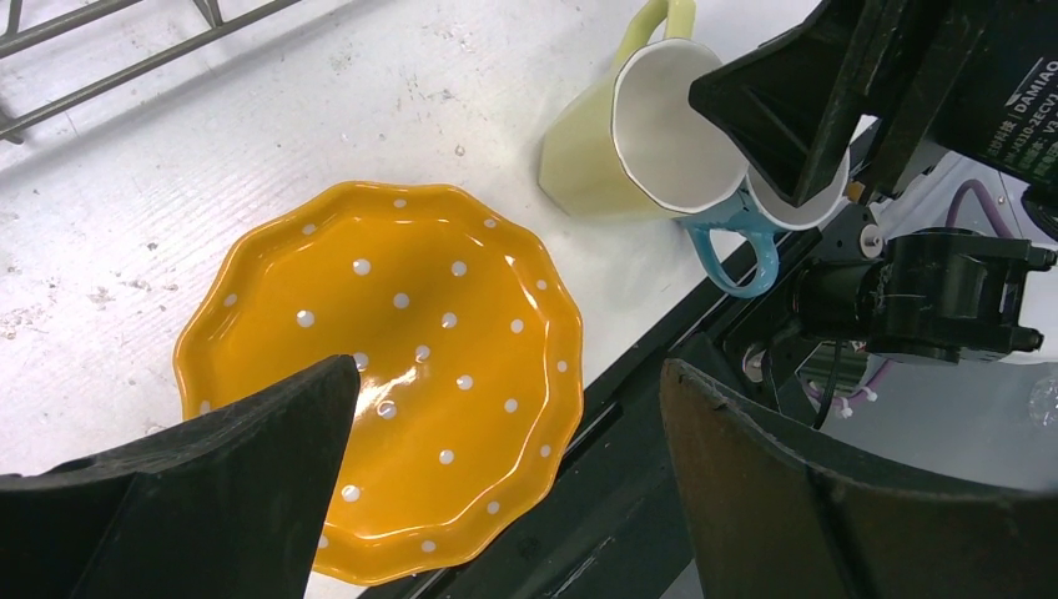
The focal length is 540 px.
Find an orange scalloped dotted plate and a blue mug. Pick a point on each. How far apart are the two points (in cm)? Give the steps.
Orange scalloped dotted plate: pixel (391, 277), depth ≈ 26.9 cm
Blue mug: pixel (755, 212), depth ≈ 29.5 cm
Offset across the image ≈ 19.6 cm
Depth offset = 29.5 − 26.9 = 2.6 cm
Total distance = √(offset across the image² + depth offset²) = √(19.6² + 2.6²) = 19.8 cm
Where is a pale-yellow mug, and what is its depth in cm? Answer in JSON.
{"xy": [640, 161], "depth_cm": 26.3}
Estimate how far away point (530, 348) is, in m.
0.30
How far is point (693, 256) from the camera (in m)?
0.40
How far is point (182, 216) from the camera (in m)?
0.28
